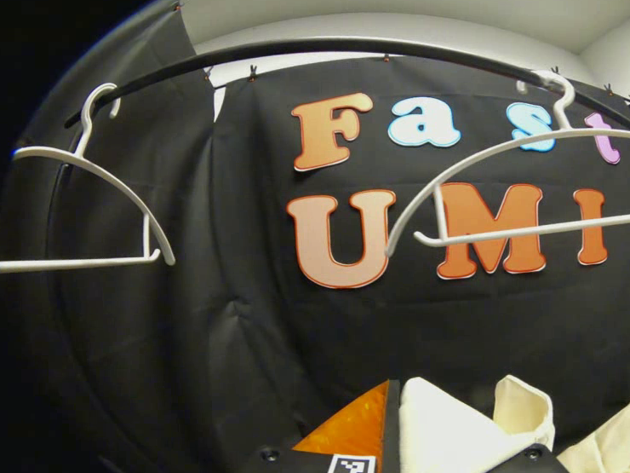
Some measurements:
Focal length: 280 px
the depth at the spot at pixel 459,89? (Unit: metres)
0.712 m
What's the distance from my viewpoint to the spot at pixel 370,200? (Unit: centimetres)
74.7 cm
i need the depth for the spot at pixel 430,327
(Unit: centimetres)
67.1 cm
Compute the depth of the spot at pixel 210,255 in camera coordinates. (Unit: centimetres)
79.8 cm
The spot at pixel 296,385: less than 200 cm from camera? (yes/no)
yes
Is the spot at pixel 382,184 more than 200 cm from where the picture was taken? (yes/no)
no
